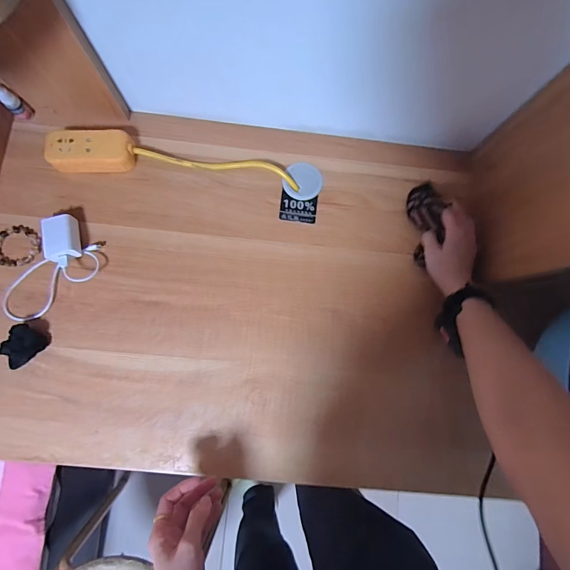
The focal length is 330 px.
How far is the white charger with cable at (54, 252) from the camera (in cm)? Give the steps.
Opposite edges: (69, 214), (16, 322)
Actual size ≈ 17.6 cm
Size in the image = √((69 − 16)² + (322 − 214)²) = 120 px
Depth = focal length × actual size ÷ size in the image = 330 × 17.6 ÷ 120 = 48.4 cm
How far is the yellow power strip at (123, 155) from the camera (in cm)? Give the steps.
Opposite edges: (44, 147), (282, 166)
Actual size ≈ 37.4 cm
Size in the image = √((282 − 44)² + (166 − 147)²) = 239 px
Depth = focal length × actual size ÷ size in the image = 330 × 37.4 ÷ 239 = 51.6 cm
